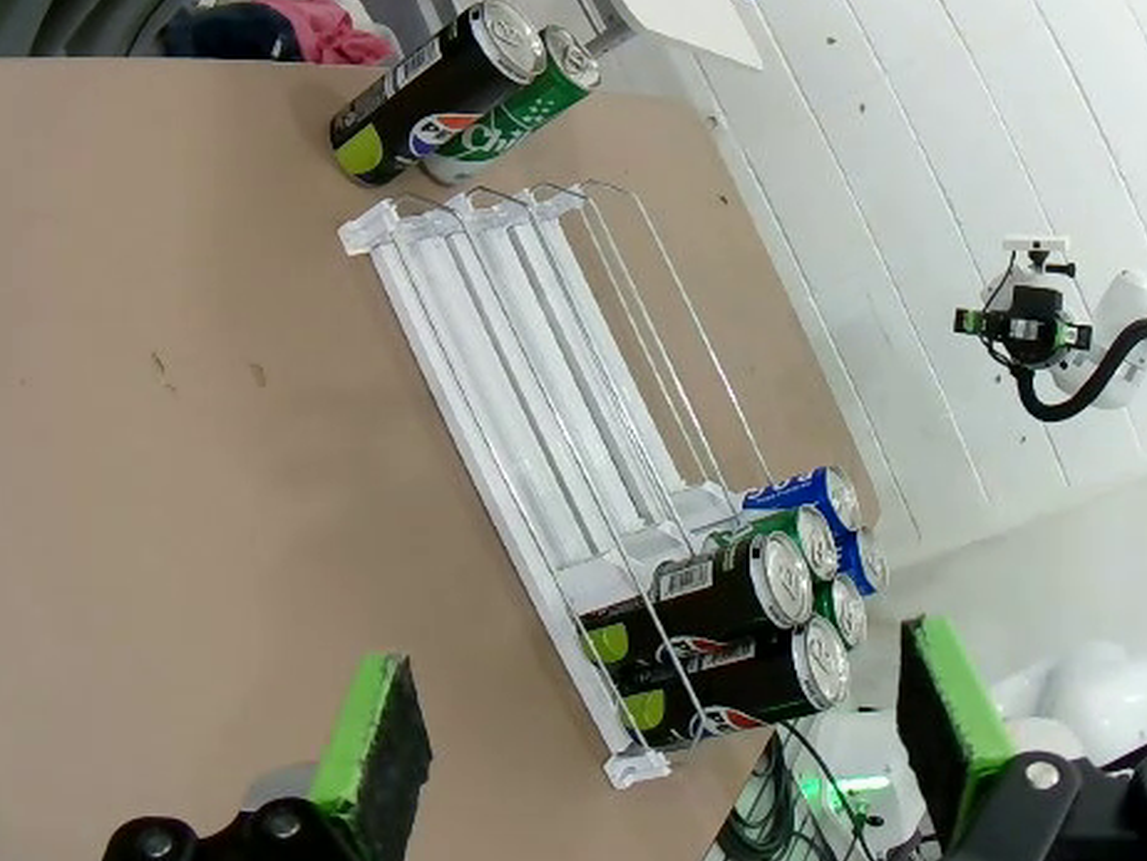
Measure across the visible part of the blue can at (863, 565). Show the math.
True span ≈ 4.6 cm
Endpoints: (860, 529), (866, 593)
Span in pixels = sqrt((866 - 860)^2 + (593 - 529)^2) = 64 px
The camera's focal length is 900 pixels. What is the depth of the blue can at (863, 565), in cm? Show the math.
Depth = focal length * true span / span in pixels = 900 * 4.6 / 64 = 64.7 cm
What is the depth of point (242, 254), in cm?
42.6
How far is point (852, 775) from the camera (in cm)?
99.9
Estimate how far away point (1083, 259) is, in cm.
188.3
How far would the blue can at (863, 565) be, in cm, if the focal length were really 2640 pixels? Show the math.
Depth = focal length * true span / span in pixels = 2640 * 4.6 / 64 = 189.7 cm
